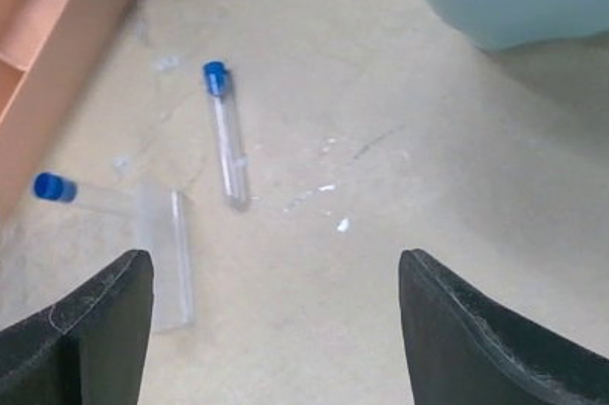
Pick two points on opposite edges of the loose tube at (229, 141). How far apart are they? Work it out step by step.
Actual size ≈ 8.7 cm
Endpoints: (215, 60), (241, 210)
Apparent size = sqrt((241 - 215)^2 + (210 - 60)^2) = 152 px
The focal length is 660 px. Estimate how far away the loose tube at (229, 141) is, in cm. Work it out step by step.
Depth = focal length * actual size / apparent size = 660 * 8.7 / 152 = 37.8 cm
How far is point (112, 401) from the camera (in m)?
0.112
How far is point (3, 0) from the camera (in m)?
0.421
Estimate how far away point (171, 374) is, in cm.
35.8
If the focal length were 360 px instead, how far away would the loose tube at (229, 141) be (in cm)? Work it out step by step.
Depth = focal length * actual size / apparent size = 360 * 8.7 / 152 = 20.6 cm
